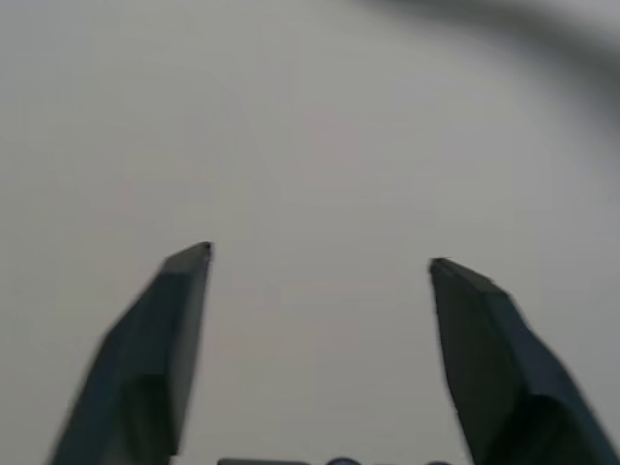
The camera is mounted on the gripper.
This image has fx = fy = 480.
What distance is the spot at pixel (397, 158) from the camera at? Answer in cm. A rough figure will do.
Approx. 30 centimeters
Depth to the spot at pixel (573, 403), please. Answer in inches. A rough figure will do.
Approx. 3 inches
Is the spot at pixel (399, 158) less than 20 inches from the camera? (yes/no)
Yes
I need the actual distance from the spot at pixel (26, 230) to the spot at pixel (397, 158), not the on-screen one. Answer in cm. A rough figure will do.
Approx. 24 centimeters
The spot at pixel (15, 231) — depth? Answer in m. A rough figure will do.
Approx. 0.29 meters
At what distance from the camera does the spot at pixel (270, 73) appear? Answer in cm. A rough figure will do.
Approx. 37 centimeters
